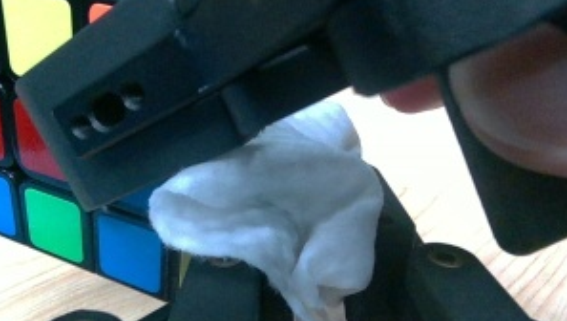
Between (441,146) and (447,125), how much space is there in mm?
28

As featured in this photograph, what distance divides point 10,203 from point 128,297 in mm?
61

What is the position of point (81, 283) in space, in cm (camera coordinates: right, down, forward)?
(-8.8, 5.4, 17.5)

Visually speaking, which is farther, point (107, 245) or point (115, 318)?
point (107, 245)

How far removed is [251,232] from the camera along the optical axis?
75mm

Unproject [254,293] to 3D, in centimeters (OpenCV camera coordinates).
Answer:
(-0.5, 2.2, 6.6)

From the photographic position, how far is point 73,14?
4.24 inches

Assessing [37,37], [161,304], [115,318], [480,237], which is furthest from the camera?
[480,237]

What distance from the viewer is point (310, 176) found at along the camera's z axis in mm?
77

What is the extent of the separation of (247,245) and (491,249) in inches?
6.37

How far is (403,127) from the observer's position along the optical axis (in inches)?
11.00

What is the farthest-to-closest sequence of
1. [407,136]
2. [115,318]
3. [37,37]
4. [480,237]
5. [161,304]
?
[407,136] > [480,237] > [161,304] > [37,37] > [115,318]

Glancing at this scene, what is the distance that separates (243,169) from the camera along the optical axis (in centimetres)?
7.4

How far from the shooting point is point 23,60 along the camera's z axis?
0.384ft

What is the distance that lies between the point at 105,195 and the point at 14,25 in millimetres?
67

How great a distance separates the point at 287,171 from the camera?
7.6cm

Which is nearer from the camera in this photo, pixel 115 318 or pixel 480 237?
pixel 115 318

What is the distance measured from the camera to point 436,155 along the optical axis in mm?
254

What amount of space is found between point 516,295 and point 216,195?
158 mm

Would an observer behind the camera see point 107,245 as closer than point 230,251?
No

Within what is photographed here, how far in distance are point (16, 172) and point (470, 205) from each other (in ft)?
0.675

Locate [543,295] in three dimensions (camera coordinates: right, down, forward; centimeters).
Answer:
(11.0, 5.7, 17.5)

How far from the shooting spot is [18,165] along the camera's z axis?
0.133 metres
